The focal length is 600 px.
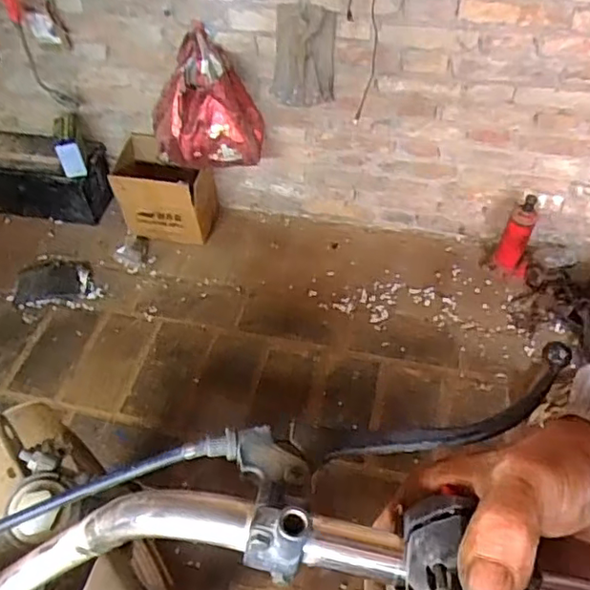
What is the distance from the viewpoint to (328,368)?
161.4cm

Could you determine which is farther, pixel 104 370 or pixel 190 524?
pixel 104 370

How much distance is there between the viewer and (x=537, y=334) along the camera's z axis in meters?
1.675

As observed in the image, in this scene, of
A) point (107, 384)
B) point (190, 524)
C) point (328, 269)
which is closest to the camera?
point (190, 524)

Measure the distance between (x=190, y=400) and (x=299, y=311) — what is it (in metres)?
0.398

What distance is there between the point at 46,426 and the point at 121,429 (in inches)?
22.66

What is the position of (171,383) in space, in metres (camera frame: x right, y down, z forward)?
(-0.334, 0.238, 1.633)

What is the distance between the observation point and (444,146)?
5.620 feet

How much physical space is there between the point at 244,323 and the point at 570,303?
934 mm

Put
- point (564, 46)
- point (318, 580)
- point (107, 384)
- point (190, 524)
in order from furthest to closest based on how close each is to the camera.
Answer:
point (107, 384), point (564, 46), point (318, 580), point (190, 524)

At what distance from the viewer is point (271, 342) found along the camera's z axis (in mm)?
1681

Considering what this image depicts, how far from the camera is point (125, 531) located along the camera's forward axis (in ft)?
0.942

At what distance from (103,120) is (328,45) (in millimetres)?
800

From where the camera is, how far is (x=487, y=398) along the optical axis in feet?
5.079

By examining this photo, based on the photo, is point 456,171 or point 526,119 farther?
point 456,171

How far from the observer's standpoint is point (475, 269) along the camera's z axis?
1.893m

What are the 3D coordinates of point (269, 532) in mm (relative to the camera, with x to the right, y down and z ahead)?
(-11, 99, 253)

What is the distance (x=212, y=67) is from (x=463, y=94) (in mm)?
664

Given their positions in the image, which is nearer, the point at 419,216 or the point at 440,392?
the point at 440,392

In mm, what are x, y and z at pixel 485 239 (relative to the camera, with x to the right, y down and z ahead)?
(622, -182, 1968)

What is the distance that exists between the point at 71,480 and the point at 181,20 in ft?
4.699

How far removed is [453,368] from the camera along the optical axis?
158.8 centimetres

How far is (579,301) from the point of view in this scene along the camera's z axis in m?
1.704
